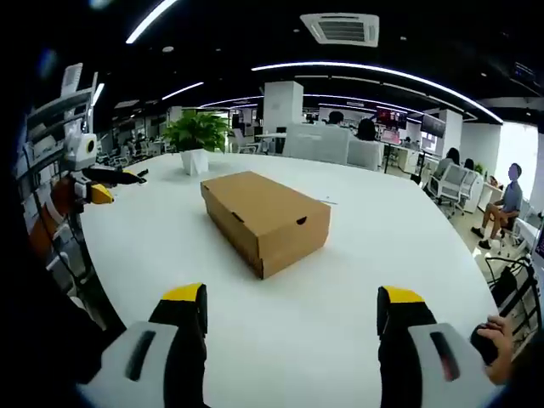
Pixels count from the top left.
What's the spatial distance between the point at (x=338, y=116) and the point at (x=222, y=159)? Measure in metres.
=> approx 2.122 m
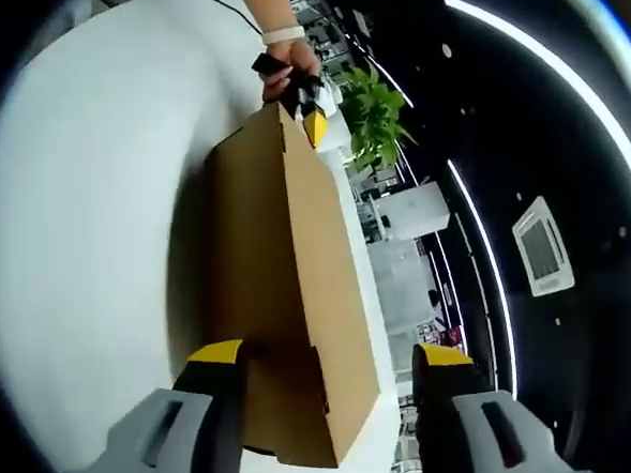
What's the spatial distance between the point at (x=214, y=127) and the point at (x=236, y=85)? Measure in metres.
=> approx 0.164 m
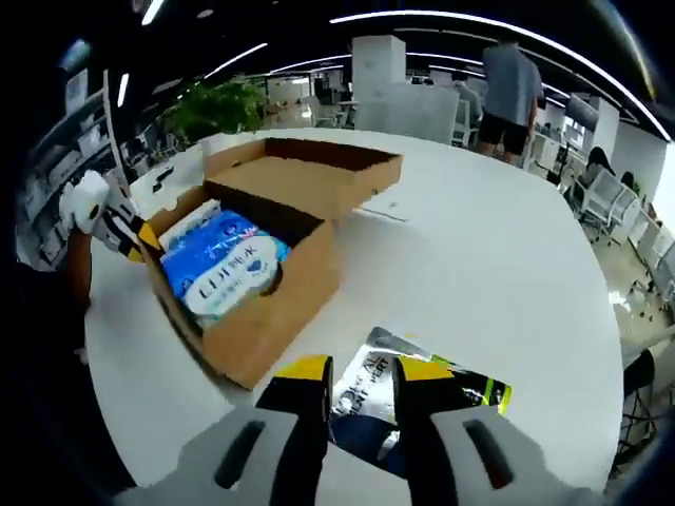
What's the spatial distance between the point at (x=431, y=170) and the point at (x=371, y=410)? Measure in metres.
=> approx 0.561 m
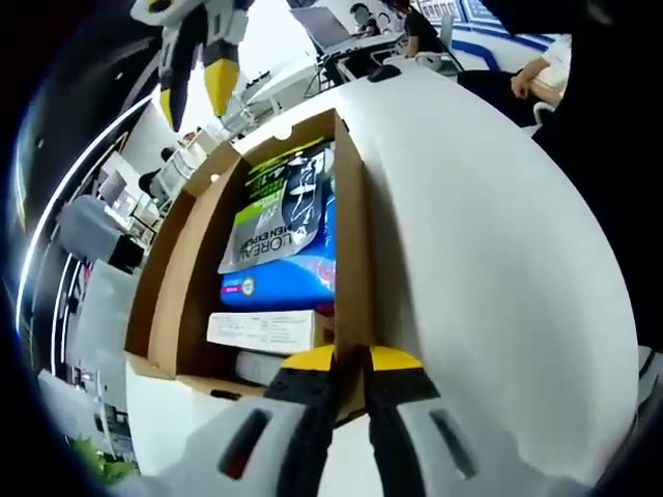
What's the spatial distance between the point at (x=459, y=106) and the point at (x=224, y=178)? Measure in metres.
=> approx 0.394 m
